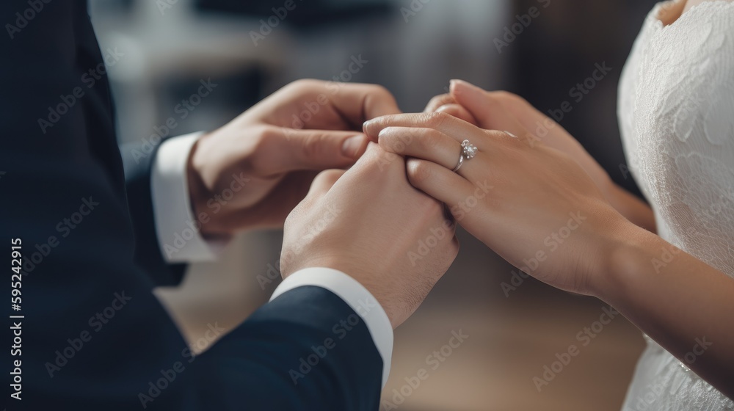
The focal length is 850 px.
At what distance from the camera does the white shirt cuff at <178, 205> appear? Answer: around 49.2 centimetres
